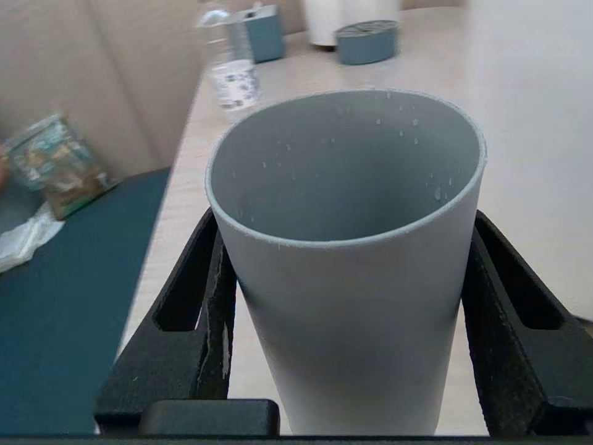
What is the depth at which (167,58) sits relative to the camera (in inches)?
42.93

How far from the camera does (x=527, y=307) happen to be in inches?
3.49

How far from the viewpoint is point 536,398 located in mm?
66

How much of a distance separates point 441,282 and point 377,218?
5.7 centimetres

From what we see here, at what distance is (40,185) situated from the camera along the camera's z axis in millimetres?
1092

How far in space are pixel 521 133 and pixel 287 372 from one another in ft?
0.604

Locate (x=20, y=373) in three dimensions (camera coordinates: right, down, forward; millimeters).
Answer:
(-467, 255, 681)

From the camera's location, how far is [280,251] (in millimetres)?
76

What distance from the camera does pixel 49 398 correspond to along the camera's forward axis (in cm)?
62.1

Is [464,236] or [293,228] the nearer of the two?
[464,236]

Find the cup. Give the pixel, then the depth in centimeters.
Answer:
[345, 248], 7.2 centimeters

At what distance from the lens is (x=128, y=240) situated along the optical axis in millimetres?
943

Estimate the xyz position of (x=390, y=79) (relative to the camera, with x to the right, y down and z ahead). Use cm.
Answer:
(15.3, -23.6, 66.6)

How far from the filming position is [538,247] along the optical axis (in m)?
0.236

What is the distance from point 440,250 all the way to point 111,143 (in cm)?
129.6

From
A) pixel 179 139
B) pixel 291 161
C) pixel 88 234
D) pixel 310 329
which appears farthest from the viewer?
pixel 179 139

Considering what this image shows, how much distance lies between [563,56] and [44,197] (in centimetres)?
123.3

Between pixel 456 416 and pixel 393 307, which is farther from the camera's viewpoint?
pixel 456 416
